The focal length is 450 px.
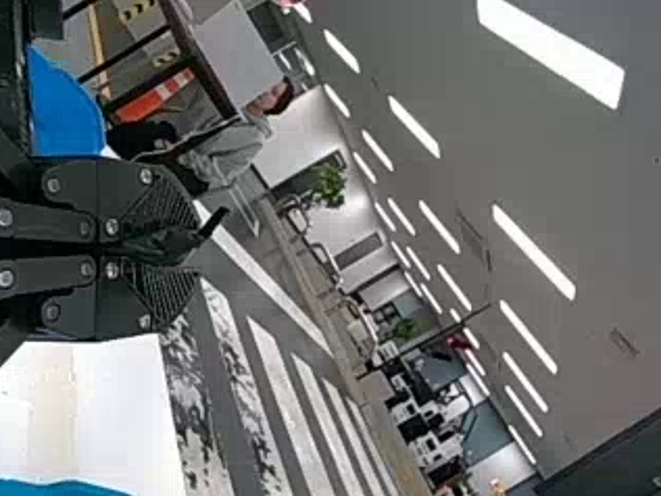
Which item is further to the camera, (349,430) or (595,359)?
(349,430)

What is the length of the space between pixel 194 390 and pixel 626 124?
2.749 m

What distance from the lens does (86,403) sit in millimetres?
456

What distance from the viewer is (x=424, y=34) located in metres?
4.235

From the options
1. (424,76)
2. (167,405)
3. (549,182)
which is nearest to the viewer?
(167,405)

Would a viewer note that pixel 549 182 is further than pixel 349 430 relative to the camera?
No

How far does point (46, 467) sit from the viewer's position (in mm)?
373

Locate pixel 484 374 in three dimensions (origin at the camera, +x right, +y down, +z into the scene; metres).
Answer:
(3.230, 2.641, 9.372)

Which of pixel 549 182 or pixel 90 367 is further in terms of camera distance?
pixel 549 182

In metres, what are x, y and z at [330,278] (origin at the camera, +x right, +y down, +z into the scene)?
(0.007, 0.591, 8.879)

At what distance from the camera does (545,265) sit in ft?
14.316

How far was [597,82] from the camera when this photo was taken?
2377 millimetres

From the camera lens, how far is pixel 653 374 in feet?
11.928

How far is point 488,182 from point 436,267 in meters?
3.715

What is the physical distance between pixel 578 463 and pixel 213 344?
2185 mm

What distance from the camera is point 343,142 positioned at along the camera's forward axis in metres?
8.557

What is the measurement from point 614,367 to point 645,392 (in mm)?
369

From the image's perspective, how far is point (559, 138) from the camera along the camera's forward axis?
310.9cm

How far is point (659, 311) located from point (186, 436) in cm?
316.3

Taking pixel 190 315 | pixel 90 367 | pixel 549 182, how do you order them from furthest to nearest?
pixel 549 182 > pixel 190 315 > pixel 90 367

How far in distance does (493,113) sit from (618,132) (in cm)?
140.8

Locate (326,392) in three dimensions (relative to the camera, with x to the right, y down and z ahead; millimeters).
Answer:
(-44, 1665, 5206)

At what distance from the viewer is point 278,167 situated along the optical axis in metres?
8.531
